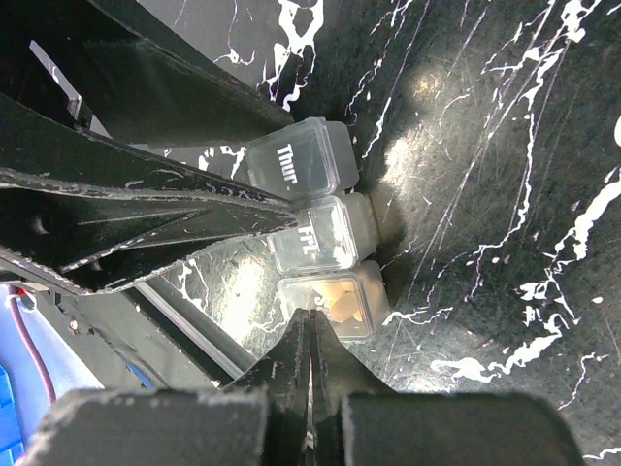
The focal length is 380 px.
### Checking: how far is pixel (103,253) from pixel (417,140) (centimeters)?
11.3 cm.

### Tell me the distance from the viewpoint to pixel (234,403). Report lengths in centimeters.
3.7 cm.

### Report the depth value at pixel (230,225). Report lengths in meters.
0.135 m.

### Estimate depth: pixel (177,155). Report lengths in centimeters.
21.3 cm.

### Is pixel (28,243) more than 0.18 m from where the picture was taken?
Nope.

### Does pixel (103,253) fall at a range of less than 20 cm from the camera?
Yep.

